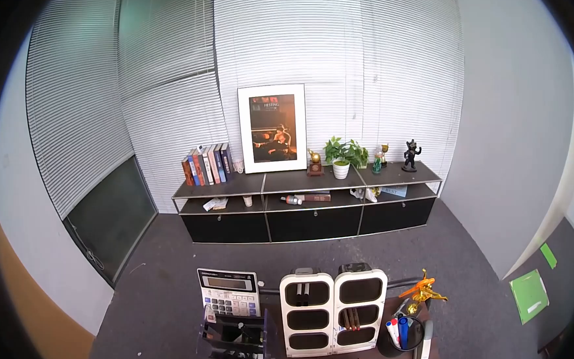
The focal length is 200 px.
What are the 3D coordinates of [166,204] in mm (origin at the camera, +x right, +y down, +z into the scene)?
(-1367, 274, 1983)

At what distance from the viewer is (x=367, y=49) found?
1200mm

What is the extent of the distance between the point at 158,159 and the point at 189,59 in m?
1.015

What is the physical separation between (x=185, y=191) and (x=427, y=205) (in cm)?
201.7

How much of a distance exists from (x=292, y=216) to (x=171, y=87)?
1.565 meters

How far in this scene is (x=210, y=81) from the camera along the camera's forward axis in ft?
4.562

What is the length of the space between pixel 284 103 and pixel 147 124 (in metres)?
1.283

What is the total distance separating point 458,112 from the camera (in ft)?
4.328

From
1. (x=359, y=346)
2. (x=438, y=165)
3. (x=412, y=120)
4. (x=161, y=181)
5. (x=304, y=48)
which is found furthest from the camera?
(x=161, y=181)

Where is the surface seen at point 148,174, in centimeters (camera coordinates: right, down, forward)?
(-146.5, -6.3, 177.2)

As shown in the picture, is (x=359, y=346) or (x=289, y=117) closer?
(x=359, y=346)

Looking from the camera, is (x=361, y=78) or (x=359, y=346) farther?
(x=361, y=78)

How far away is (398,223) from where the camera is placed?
146.9 centimetres

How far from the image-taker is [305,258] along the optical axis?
4.830 feet

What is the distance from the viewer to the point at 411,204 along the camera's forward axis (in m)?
1.390

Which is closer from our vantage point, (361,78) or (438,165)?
(361,78)

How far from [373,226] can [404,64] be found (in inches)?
53.14

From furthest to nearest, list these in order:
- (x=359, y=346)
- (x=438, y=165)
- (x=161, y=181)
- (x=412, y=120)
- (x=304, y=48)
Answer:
(x=161, y=181) > (x=438, y=165) > (x=412, y=120) > (x=304, y=48) > (x=359, y=346)

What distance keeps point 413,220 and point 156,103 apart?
8.075 feet

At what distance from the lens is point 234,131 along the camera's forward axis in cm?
155.2

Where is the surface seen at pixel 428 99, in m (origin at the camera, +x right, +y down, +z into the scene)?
(1.216, -0.706, 1.341)

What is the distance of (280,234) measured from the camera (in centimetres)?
197.4

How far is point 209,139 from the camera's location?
1.588m
